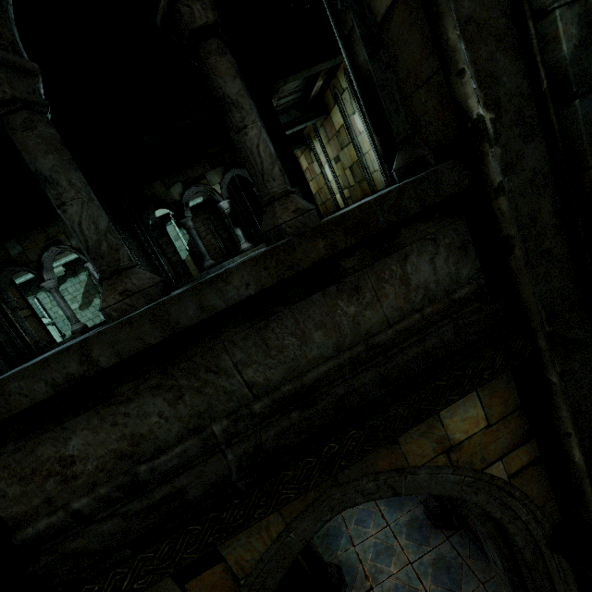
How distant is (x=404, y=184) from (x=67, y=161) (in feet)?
5.49

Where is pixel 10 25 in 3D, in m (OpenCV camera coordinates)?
(-1.32, -1.25, 1.37)

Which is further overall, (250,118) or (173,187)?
(173,187)

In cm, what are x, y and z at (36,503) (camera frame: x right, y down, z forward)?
(-126, 101, 143)

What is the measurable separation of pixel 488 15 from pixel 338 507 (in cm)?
272

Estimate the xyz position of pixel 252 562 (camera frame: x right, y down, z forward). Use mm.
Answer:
(-257, 1564, 1734)

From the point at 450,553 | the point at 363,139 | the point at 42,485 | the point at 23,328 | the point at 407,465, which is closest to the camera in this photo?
the point at 42,485

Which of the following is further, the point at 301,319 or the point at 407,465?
the point at 407,465

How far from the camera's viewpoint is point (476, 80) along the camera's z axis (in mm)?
1349

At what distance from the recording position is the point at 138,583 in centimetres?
135

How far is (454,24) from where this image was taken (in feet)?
4.13

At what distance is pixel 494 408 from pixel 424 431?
52 cm

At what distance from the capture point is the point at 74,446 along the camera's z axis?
144 centimetres

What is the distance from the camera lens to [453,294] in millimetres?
1718

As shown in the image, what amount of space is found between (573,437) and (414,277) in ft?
4.32

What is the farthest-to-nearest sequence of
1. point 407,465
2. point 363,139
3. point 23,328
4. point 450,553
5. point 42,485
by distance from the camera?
point 363,139 → point 23,328 → point 450,553 → point 407,465 → point 42,485

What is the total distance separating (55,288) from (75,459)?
6.57 metres

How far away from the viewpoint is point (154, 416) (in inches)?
58.8

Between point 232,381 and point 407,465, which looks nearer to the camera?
point 232,381

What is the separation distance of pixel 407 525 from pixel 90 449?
6729 mm

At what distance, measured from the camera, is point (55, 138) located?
1454 millimetres

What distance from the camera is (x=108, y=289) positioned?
1494 mm

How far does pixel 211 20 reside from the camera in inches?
56.1
